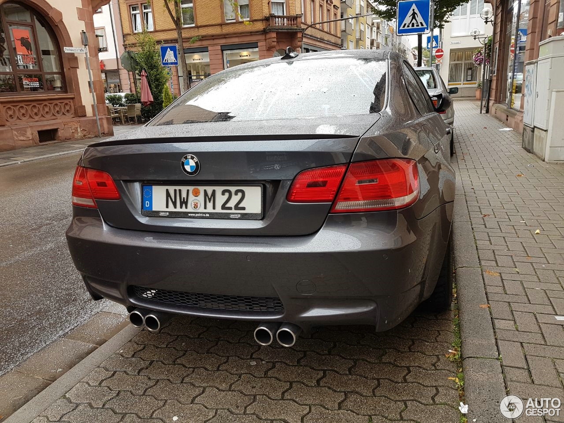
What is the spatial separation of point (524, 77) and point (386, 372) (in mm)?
11392

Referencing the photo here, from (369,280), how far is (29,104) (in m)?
15.0

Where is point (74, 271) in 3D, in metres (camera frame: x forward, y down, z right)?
(4.16, 0.52, -1.78)

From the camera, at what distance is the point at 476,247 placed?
4.03 m

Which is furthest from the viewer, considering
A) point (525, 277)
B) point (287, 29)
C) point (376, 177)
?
point (287, 29)

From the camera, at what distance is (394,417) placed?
6.88 feet

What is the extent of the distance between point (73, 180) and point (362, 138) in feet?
5.08

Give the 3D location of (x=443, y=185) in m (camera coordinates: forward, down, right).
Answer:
(2.72, -0.14, 0.91)

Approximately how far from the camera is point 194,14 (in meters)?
35.9

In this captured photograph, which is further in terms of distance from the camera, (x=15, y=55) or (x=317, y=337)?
(x=15, y=55)

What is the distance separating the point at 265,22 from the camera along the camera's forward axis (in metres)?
34.0

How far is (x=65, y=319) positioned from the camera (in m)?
3.32

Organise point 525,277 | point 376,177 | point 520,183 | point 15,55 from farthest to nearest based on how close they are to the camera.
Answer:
point 15,55 > point 520,183 > point 525,277 > point 376,177

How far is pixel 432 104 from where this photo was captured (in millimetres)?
4203

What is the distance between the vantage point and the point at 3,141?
13375 millimetres

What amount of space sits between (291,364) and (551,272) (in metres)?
2.11

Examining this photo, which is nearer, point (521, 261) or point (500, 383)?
point (500, 383)

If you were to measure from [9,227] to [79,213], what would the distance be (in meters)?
3.85

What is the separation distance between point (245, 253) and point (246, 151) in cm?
43

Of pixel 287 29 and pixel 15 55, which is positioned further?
pixel 287 29

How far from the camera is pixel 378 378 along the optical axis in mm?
2389

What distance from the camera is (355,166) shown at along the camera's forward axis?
1.97 metres

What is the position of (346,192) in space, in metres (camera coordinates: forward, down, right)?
(1.98, -0.08, 0.27)
